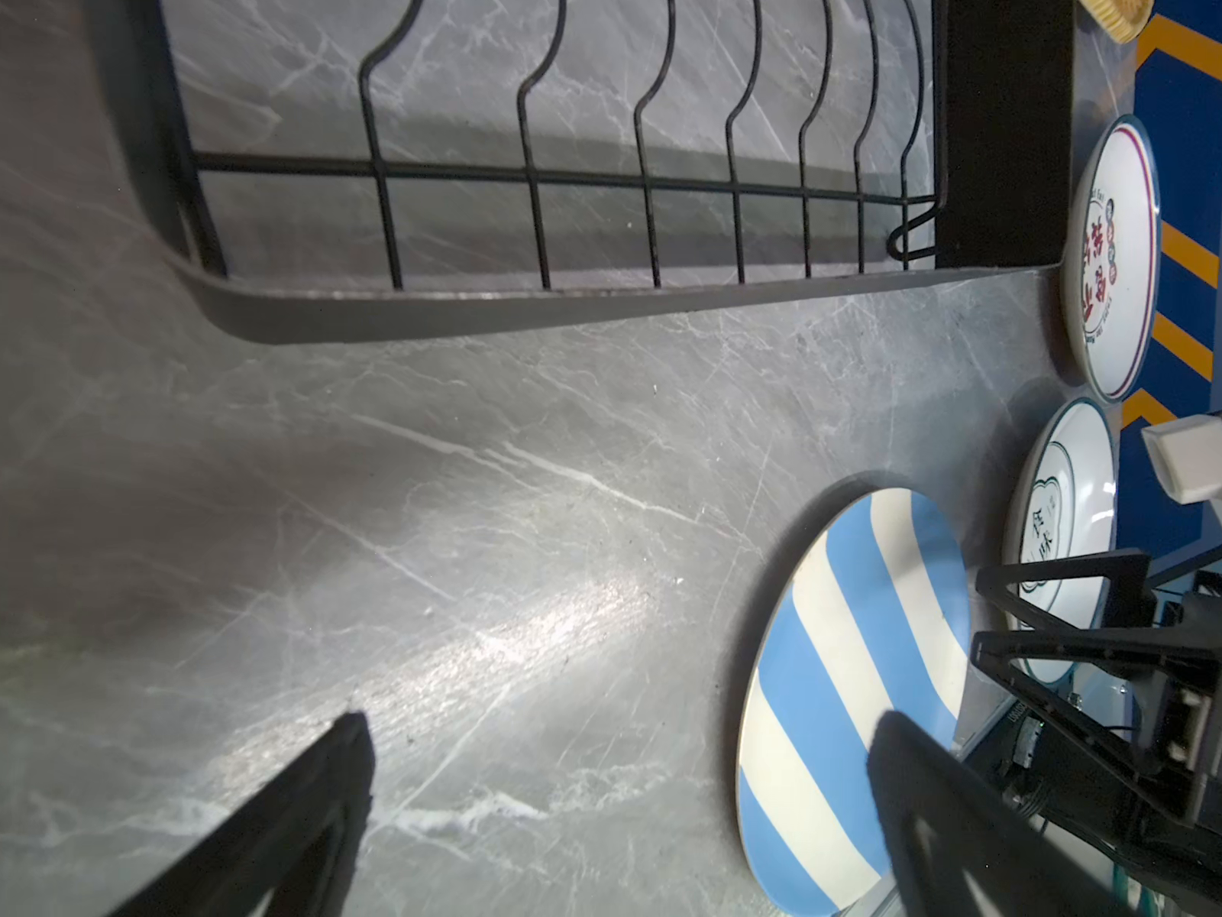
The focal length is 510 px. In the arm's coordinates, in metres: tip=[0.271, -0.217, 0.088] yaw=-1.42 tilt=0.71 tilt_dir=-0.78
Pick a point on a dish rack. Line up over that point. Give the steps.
Dish rack: pixel (997, 109)
Spot straight below the gripper: (489, 613)
Offset right in the picture ~ 0.205 m
Offset up in the picture ~ 0.176 m
Picture right, in the arm's axes = (cos(yaw), sin(yaw)) = (cos(-1.42), sin(-1.42)) = (0.150, -0.989)
Picture up, in the arm's axes = (-sin(yaw), cos(yaw)) = (0.989, 0.150)
Move = offset right * picture right + offset up * picture up = 0.205 * (0.150, -0.989) + 0.176 * (0.989, 0.150) = (0.205, -0.176) m
New position = tip + move = (0.271, -0.217) + (0.205, -0.176) = (0.476, -0.393) m
Distance to move = sqrt(0.205**2 + (-0.176)**2) = 0.270 m
Lined up already (within 0.02 m)? 0.270 >= 0.02, so no
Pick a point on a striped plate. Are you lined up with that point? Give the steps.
Striped plate: pixel (865, 647)
Spot straight below the gripper: (489, 613)
Offset right in the picture ~ 0.203 m
Offset up in the picture ~ -0.060 m
Picture right, in the arm's axes = (cos(yaw), sin(yaw)) = (cos(-1.42), sin(-1.42)) = (0.150, -0.989)
Picture up, in the arm's axes = (-sin(yaw), cos(yaw)) = (0.989, 0.150)
Move = offset right * picture right + offset up * picture up = 0.203 * (0.150, -0.989) + (-0.060) * (0.989, 0.150) = (-0.029, -0.210) m
New position = tip + move = (0.271, -0.217) + (-0.029, -0.210) = (0.242, -0.427) m
Distance to move = sqrt((-0.029)**2 + (-0.210)**2) = 0.212 m
Lined up (within 0.02 m)? 0.212 >= 0.02, so no
